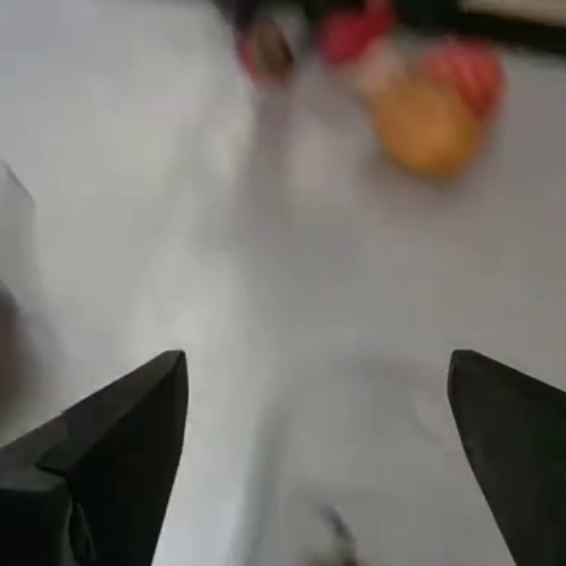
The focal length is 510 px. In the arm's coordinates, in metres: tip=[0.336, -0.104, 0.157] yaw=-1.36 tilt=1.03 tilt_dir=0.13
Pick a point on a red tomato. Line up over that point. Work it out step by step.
Red tomato: at (461, 63)
Where the gripper would land: (244, 548)
Error right in the image ≈ 0.162 m
Error up in the image ≈ 0.360 m
Image right, in the arm's axes = (cos(yaw), sin(yaw)) = (cos(-1.36), sin(-1.36)) = (0.209, -0.978)
Image up, in the arm's axes = (-sin(yaw), cos(yaw)) = (0.978, 0.209)
Move = error right × image right + error up × image up = 0.162 × (0.209, -0.978) + 0.360 × (0.978, 0.209) = (0.386, -0.083) m
Target = tip + move = (0.336, -0.104) + (0.386, -0.083) = (0.722, -0.187) m
Distance to move = √(0.386² + (-0.083)²) = 0.395 m
Lined up already (within 0.02 m)? 0.395 ≥ 0.02, so no
